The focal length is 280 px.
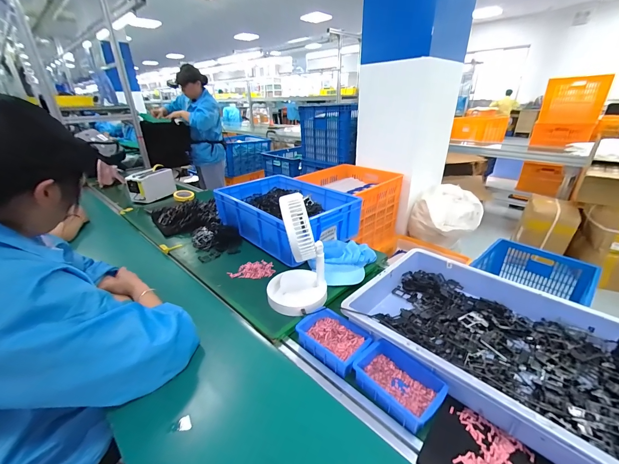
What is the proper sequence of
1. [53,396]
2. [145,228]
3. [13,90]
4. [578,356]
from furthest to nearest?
[13,90] → [145,228] → [578,356] → [53,396]

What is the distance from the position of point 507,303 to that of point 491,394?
1.124 feet

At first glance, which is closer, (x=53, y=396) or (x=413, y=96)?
(x=53, y=396)

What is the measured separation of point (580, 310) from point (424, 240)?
1105 millimetres

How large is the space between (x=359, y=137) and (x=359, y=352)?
1.484 m

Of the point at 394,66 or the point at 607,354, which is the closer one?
the point at 607,354

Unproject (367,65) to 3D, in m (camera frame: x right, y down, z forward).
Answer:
(0.301, -0.870, 1.443)

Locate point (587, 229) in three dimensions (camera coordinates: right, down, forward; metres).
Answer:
(1.906, -0.015, 1.895)

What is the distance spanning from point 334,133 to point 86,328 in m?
1.704

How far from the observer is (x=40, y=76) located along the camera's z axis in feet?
4.806

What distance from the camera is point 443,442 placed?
436 millimetres

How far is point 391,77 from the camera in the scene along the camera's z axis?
1.434 metres

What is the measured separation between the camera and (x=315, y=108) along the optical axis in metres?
1.840

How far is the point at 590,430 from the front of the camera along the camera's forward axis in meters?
0.432

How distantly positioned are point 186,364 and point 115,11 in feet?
5.594

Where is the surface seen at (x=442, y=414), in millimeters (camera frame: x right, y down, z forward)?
(228, 314, 476)

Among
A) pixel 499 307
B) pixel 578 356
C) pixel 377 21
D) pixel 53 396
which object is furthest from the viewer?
pixel 377 21

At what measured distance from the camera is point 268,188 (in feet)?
4.119

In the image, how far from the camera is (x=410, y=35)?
130.4cm

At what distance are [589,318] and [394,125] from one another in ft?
4.179

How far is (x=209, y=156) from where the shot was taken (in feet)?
7.208

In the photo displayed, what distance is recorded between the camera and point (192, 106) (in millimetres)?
1913

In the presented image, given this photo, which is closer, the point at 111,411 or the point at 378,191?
the point at 111,411
